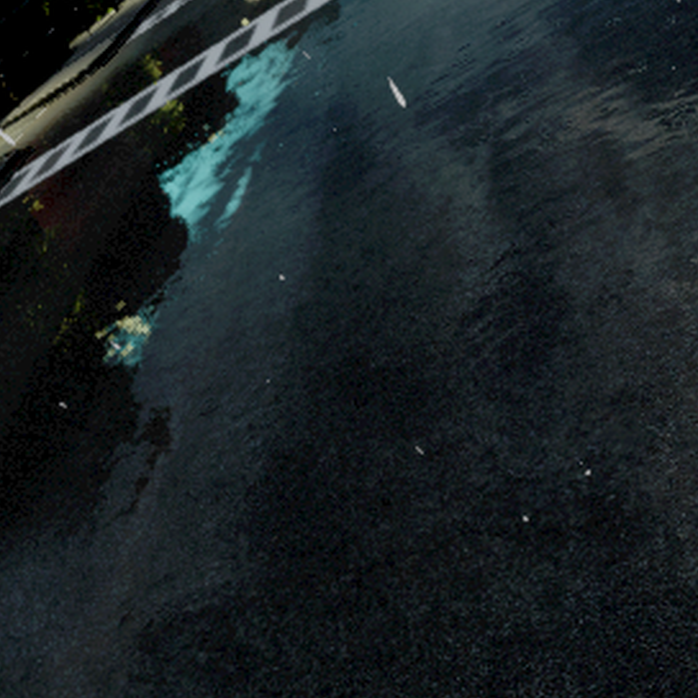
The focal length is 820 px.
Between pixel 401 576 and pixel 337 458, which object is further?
pixel 337 458

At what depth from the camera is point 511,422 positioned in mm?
4835

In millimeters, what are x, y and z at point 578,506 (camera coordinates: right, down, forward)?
(1101, 797, 4120)

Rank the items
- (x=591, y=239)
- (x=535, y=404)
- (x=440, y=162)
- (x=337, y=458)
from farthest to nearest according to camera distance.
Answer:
1. (x=440, y=162)
2. (x=591, y=239)
3. (x=337, y=458)
4. (x=535, y=404)

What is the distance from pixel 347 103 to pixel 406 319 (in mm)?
5799

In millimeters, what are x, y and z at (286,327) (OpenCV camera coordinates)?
(-581, -153, 7162)

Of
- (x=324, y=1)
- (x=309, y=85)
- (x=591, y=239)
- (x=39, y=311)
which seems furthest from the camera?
(x=324, y=1)

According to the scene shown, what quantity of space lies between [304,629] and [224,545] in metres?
1.09

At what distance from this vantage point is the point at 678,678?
322 cm

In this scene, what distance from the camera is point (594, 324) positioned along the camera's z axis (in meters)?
5.19

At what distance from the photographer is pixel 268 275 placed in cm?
821

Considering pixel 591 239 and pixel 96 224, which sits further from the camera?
pixel 96 224

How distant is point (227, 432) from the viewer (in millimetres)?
6265

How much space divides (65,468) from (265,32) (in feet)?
44.8

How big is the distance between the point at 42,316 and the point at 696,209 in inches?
331

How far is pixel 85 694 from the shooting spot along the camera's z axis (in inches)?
183

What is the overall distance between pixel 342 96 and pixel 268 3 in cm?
1081

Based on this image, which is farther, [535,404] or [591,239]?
[591,239]

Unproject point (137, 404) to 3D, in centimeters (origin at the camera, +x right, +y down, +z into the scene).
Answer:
(-199, 54, 744)

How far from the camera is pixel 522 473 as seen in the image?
4.47 metres

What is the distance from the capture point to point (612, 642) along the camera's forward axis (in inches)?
136

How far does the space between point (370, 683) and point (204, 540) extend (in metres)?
1.88

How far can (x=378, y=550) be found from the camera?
450 cm
